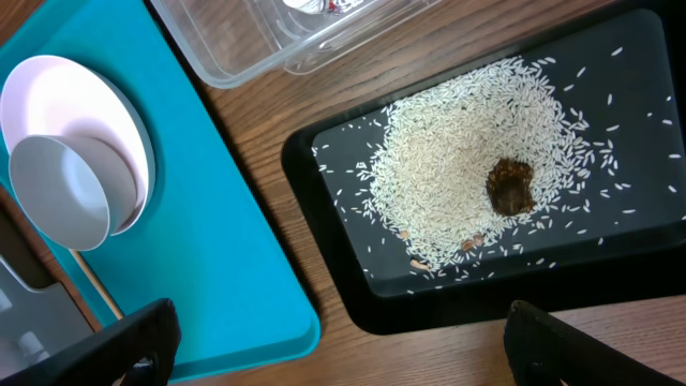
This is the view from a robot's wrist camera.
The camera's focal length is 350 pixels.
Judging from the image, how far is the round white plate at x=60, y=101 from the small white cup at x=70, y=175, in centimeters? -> My estimate is 8.0 cm.
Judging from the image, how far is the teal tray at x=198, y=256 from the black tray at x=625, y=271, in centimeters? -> My estimate is 38.7 cm.
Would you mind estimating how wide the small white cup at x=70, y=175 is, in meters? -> It measures about 0.120 m.
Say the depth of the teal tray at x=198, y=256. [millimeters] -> About 380 mm from the camera.
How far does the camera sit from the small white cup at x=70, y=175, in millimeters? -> Maybe 381 mm.
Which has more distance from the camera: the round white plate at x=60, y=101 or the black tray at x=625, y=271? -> The round white plate is the more distant one.
